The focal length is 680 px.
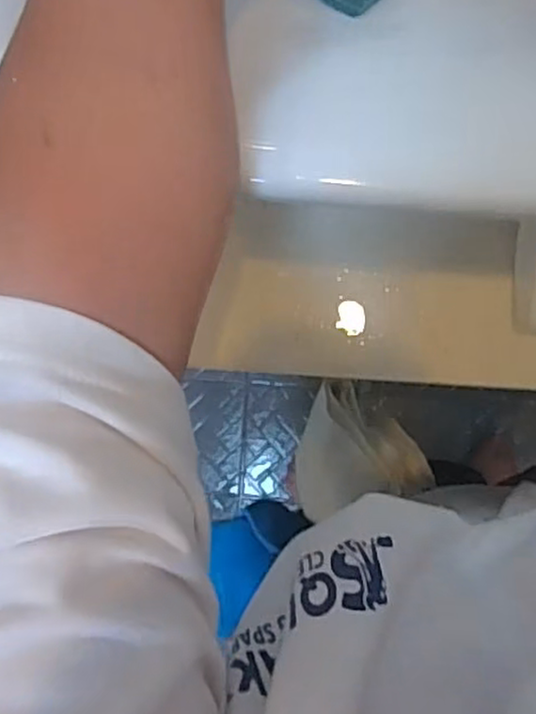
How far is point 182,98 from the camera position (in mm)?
202

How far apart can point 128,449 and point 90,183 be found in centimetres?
7.9

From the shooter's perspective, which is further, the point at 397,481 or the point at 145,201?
the point at 397,481

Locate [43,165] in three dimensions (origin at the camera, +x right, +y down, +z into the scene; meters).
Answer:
(-0.065, -0.056, 0.192)

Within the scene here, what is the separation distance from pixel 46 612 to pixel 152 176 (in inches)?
4.79

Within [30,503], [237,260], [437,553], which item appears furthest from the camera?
[237,260]

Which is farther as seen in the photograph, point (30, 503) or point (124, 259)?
point (124, 259)

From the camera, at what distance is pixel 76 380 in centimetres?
19.4

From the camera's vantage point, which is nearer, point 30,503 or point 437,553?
point 30,503

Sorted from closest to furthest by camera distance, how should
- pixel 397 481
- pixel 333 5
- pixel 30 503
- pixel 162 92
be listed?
pixel 30 503 → pixel 162 92 → pixel 333 5 → pixel 397 481

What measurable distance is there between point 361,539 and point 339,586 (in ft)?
0.102

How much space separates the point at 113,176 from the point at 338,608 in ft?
0.514

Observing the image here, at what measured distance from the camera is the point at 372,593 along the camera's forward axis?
23.9 cm

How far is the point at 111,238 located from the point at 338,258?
0.236 meters

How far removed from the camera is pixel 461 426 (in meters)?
1.279

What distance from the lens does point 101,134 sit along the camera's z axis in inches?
7.65

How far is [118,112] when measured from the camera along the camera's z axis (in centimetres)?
19.5

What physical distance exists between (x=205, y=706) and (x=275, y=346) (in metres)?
0.246

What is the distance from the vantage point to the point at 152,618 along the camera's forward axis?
0.186 metres

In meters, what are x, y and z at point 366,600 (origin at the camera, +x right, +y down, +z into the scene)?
(0.032, 0.080, 0.234)

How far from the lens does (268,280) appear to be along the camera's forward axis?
415 mm

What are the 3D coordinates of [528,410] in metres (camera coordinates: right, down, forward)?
(0.456, 0.090, 1.199)

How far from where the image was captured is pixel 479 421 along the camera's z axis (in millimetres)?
1259
